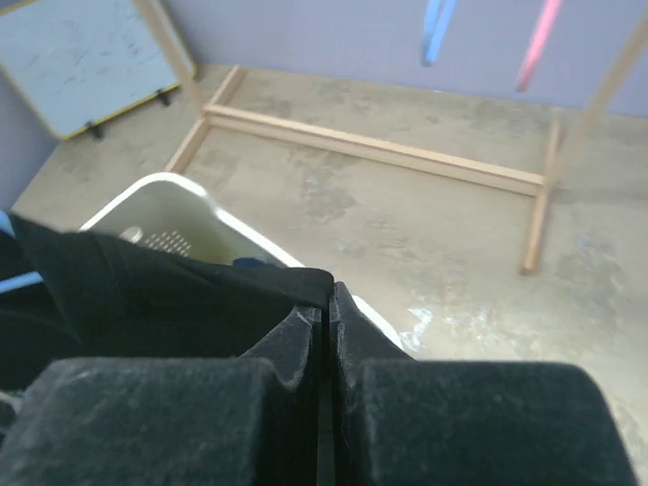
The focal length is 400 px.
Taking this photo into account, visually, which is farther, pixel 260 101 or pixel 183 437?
pixel 260 101

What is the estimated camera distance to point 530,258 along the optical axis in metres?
0.53

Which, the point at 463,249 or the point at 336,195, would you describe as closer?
the point at 463,249

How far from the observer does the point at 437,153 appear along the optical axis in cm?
61.0

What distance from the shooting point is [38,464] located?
30 millimetres

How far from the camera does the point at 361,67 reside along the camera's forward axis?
0.74 metres

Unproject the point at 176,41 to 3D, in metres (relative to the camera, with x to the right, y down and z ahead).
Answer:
(-0.284, -0.389, 0.772)

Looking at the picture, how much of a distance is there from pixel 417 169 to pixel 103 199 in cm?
55.1

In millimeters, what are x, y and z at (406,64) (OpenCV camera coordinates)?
(145, -314, 701)

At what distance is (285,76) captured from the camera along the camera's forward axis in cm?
79.4

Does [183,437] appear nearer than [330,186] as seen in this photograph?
Yes

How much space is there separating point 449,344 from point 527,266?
0.15 meters

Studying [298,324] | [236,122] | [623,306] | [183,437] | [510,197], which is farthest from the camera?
[236,122]

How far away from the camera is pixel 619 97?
0.62 metres

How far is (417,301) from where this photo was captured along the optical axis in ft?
1.80

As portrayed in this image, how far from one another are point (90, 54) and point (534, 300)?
0.85 m

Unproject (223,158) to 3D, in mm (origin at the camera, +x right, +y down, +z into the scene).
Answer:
(-180, -152, 719)

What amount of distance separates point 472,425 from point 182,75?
28.88 inches

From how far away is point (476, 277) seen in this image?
1.813ft

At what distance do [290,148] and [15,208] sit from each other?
521mm

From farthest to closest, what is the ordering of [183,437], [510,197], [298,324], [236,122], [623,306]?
[236,122], [510,197], [623,306], [298,324], [183,437]

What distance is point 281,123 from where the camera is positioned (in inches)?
26.91

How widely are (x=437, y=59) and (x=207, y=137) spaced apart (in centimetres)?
43.3
